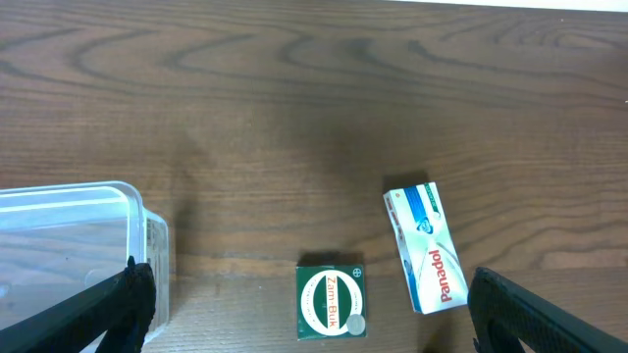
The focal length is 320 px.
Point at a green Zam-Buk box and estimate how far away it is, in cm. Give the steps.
Position in the image: (330, 284)
Opposite edges: (297, 303), (364, 301)
Size in pixels = √((364 − 297)² + (303 − 301)²) = 67 px
Real size ≈ 6.1 cm
Depth = focal length × real size ÷ size in pixels = 320 × 6.1 ÷ 67 = 29.1 cm
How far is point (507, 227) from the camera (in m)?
0.350
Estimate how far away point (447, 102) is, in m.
0.387
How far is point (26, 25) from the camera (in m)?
0.361
